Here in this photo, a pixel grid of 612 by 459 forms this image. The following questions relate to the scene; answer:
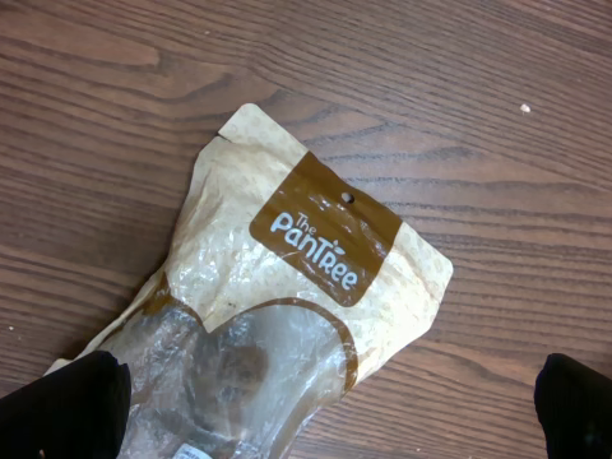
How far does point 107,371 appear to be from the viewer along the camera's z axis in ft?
0.295

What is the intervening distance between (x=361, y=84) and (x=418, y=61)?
3.8cm

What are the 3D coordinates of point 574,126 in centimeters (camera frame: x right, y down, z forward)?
(17.0, -6.5, 25.4)

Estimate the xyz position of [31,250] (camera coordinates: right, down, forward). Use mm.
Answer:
(-146, 11, 223)

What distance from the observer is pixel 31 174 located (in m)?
0.221

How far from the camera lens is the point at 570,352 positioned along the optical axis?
0.262 metres

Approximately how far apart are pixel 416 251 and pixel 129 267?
0.160m

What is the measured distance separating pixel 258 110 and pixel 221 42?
0.042 metres

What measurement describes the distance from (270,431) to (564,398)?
163 mm

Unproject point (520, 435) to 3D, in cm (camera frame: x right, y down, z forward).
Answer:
(13.9, 13.3, 26.1)

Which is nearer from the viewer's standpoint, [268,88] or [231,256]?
[231,256]

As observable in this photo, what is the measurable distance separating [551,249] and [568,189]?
0.039m

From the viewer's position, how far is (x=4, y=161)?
220mm

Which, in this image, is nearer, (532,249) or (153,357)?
(153,357)

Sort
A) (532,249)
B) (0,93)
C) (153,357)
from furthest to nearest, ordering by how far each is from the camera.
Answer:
1. (532,249)
2. (0,93)
3. (153,357)

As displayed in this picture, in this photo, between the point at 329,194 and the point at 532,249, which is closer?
the point at 329,194

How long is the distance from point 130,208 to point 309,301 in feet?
0.358

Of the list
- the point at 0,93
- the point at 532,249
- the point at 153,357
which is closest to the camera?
the point at 153,357

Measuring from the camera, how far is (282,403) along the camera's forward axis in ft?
0.699

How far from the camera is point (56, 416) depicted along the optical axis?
74mm

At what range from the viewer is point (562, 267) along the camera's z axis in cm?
25.8

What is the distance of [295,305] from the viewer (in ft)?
0.690

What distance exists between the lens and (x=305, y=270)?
208mm
